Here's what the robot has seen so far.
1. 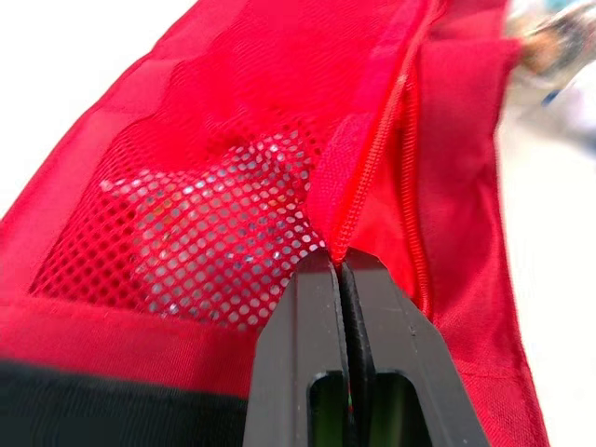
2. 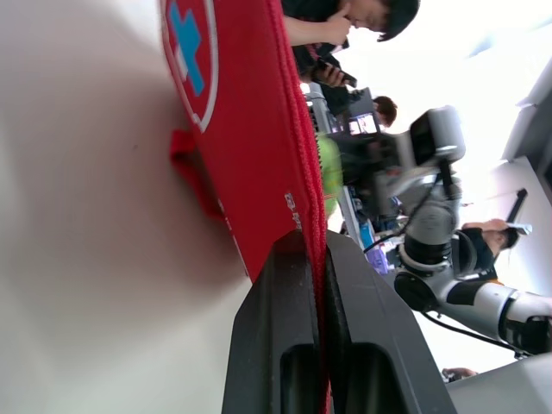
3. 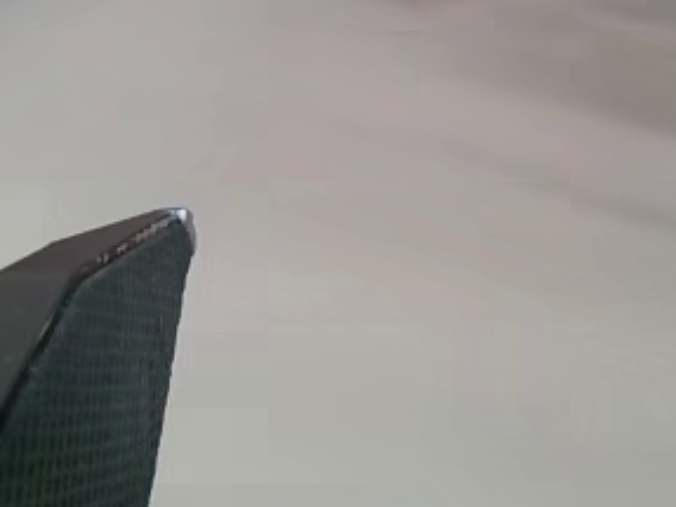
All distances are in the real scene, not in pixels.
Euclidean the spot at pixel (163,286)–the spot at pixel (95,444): 2.2 cm
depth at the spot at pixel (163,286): 9.6 cm
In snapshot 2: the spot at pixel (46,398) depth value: 10.6 cm
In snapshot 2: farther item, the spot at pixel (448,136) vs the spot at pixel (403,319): The spot at pixel (448,136)
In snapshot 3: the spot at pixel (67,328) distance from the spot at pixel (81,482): 1.2 cm
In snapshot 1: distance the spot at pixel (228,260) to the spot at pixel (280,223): 2.0 cm
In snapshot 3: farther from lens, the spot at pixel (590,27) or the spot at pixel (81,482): The spot at pixel (590,27)
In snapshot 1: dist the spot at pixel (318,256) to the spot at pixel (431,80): 10.4 cm
